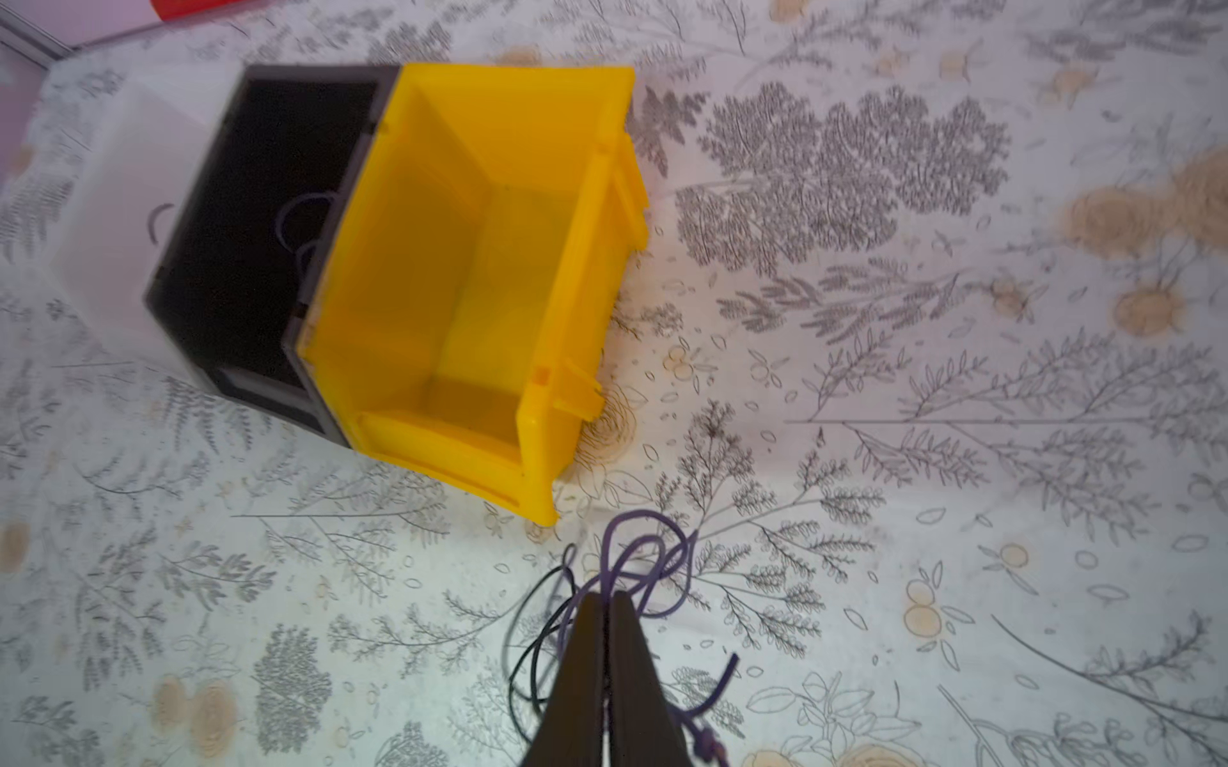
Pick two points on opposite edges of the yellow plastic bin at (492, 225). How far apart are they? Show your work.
True span ≈ 18.5 cm
Edges: (415, 469), (560, 70)
Apparent span = √((560 - 415)² + (469 - 70)²) = 425 px
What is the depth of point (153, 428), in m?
0.328
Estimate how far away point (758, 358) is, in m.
0.212
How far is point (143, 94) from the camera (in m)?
0.291
